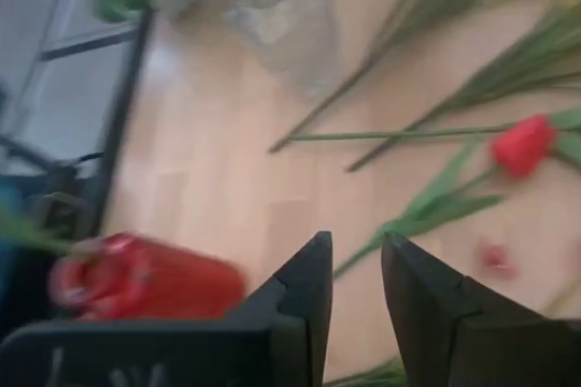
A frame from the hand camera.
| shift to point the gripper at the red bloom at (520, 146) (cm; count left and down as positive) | (-11.8, -0.2) |
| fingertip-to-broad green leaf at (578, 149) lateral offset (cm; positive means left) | -16.9 |
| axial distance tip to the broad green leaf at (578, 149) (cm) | 14.6 |
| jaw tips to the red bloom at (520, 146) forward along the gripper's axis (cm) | 13.2 |
